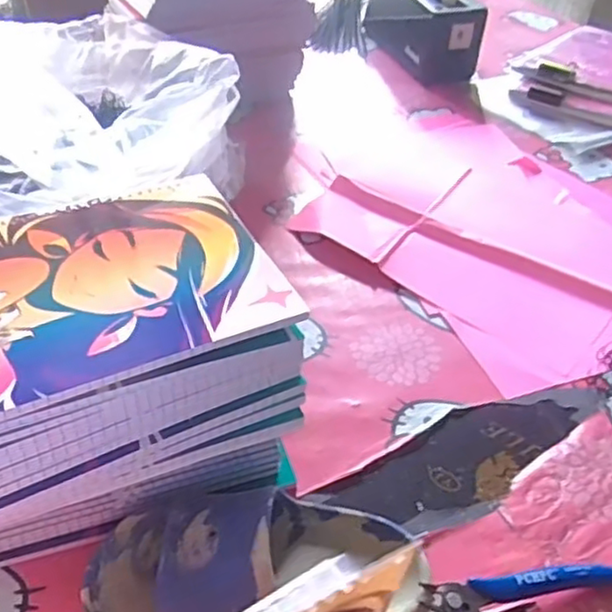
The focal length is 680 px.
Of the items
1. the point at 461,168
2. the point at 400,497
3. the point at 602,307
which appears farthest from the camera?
the point at 461,168

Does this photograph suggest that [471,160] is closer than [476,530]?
No

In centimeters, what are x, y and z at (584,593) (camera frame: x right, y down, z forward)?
(15.3, 15.8, 38.2)

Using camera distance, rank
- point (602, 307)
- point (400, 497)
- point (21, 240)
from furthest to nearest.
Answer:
1. point (602, 307)
2. point (400, 497)
3. point (21, 240)

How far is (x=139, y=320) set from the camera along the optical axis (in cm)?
33.6

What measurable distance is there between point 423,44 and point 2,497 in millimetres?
759

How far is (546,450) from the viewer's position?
1.499ft

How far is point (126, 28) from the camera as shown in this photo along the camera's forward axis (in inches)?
24.79

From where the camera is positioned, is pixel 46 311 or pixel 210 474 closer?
pixel 46 311

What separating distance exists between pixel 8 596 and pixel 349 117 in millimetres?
667

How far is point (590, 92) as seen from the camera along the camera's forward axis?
83.4cm

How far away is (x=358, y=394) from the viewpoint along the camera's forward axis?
1.575 ft

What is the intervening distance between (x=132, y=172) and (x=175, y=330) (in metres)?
0.182

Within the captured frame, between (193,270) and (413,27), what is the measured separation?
2.112ft

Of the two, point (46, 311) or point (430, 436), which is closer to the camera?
point (46, 311)

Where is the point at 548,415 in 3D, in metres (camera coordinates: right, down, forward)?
(0.166, 0.075, 0.473)

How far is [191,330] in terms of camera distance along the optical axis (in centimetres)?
33.2

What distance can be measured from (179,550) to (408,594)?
4.74 inches

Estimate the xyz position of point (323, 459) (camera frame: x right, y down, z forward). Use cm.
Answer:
(1.1, 9.8, 43.6)

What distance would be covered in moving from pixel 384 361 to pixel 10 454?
28.2cm

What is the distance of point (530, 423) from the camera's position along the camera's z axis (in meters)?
0.470

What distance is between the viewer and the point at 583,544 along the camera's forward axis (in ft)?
1.337

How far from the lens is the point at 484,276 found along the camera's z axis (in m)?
0.578
